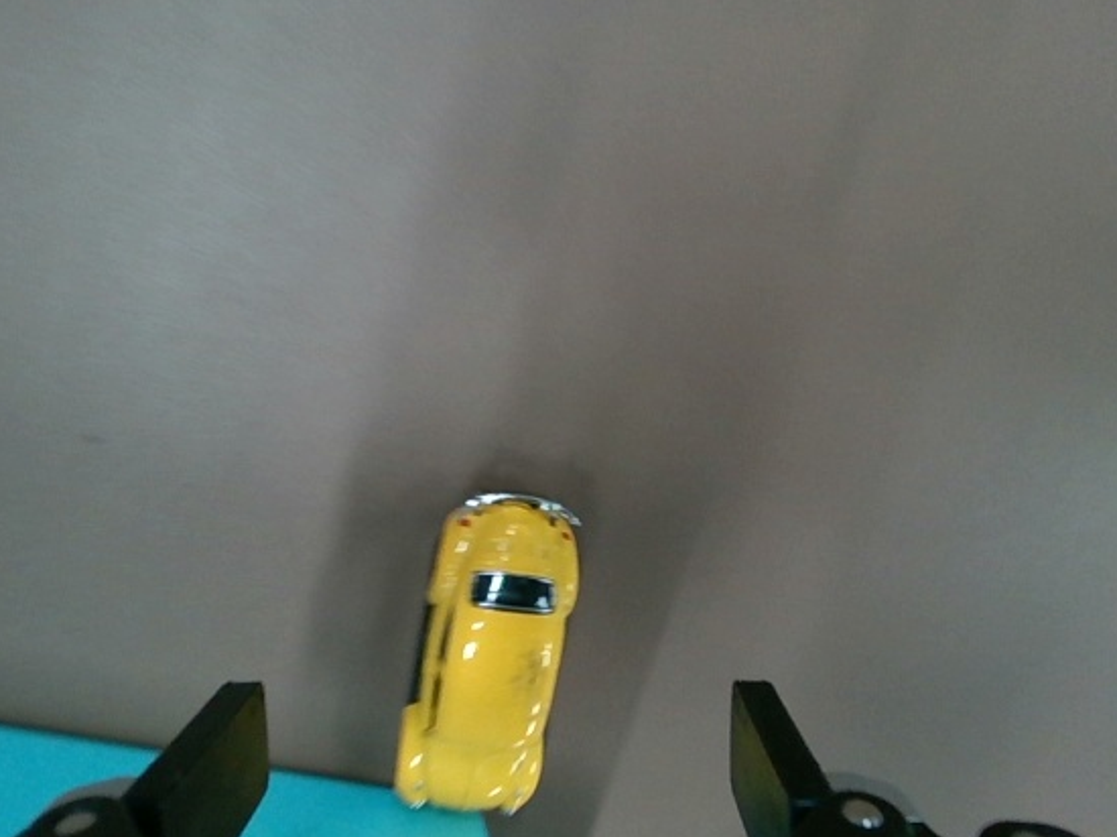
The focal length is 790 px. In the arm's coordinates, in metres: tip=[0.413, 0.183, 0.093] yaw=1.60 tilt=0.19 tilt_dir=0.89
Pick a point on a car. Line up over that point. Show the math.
Car: pixel (506, 571)
Going straight down, the gripper lands at: (482, 572)
Gap right in the picture: about 0.006 m
Gap up in the picture: about 0.000 m
Picture right, in the arm's axes = (cos(yaw), sin(yaw)) = (cos(1.60), sin(1.60)) = (-0.029, 1.000)
Picture up, in the arm's axes = (-sin(yaw), cos(yaw)) = (-1.000, -0.029)
Move = gap right * picture right + gap up * picture up = 0.006 * (-0.029, 1.000) + 0.000 * (-1.000, -0.029) = (0.000, 0.006) m
New position = tip + move = (0.413, 0.183) + (0.000, 0.006) = (0.413, 0.189) m
Distance to move = sqrt(0.000^2 + 0.006^2) = 0.006 m
Lined up before moving (within 0.02 m)? 0.006 < 0.02, so yes
